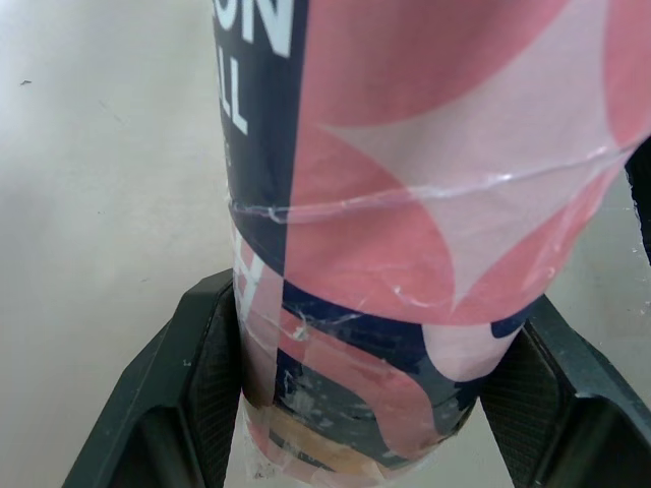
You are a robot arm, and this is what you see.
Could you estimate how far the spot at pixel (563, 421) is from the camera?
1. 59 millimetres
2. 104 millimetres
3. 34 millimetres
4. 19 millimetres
1.

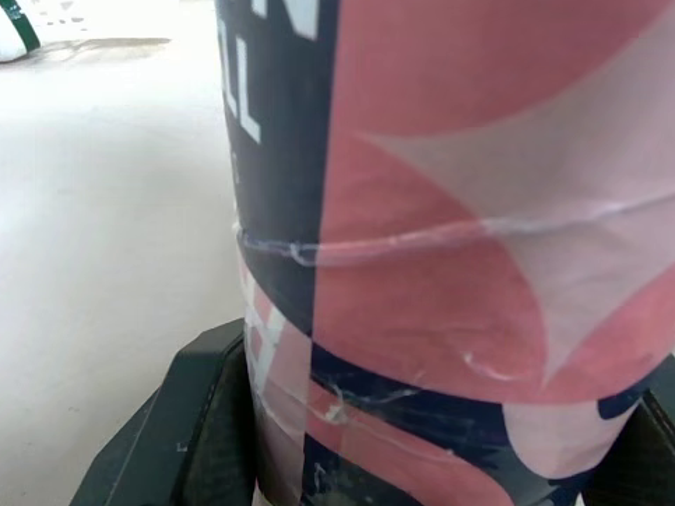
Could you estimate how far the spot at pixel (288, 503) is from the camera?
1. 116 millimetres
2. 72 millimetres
2.

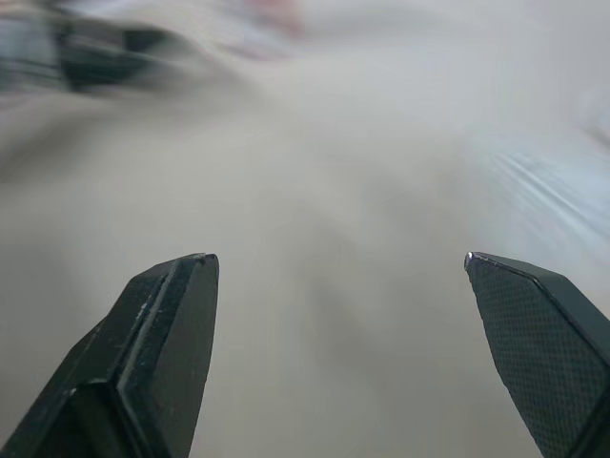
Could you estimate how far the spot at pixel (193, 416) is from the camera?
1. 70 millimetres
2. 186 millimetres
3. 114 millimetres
1.

